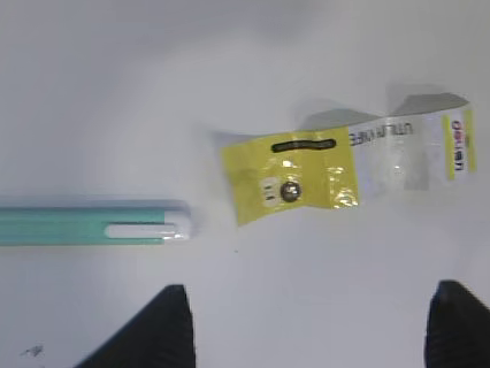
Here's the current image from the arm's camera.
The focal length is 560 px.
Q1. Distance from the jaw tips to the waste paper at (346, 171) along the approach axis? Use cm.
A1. 15 centimetres

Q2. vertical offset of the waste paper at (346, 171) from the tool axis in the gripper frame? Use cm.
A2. 4 centimetres down

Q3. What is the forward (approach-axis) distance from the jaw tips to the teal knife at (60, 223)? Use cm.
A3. 12 centimetres

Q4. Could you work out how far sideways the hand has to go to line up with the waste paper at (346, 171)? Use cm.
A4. 2 centimetres right

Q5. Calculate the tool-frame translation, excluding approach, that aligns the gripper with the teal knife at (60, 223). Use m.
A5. 0.11 metres left; 0.05 metres down

